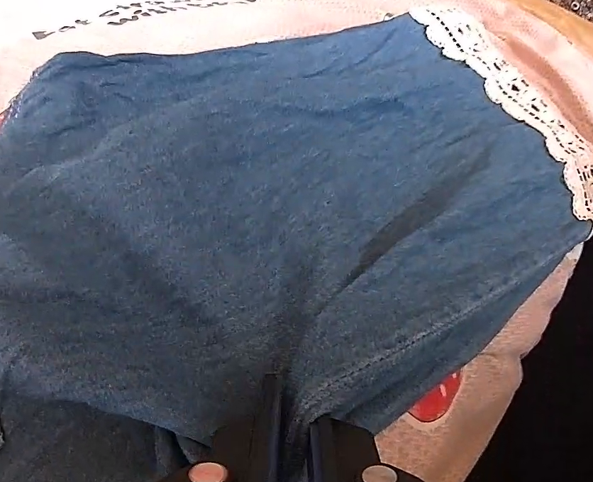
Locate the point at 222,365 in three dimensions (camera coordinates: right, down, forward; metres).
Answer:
(-0.021, 0.035, 0.119)

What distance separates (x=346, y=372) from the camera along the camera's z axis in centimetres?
11.9

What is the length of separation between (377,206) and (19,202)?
135 mm

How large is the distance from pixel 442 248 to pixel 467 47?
7.00 inches

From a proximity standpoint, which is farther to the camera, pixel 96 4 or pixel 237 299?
pixel 96 4

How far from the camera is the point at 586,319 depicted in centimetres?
20.7

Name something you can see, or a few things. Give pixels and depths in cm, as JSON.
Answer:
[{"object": "pants", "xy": [164, 204], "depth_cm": 14.7}]

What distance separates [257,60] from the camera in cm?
21.5

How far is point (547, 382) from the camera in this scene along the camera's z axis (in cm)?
18.2

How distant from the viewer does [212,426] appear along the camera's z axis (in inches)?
4.18

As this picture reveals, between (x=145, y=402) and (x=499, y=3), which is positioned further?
(x=499, y=3)

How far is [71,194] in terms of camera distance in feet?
0.462

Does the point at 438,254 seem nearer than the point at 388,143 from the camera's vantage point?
Yes

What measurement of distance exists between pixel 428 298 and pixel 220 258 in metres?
0.071

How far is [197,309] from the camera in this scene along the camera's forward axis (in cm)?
12.8

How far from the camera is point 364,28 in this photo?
248 mm

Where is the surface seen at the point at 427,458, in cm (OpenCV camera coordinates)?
(5.0, 8.0, 14.3)

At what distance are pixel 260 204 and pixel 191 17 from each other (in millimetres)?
255
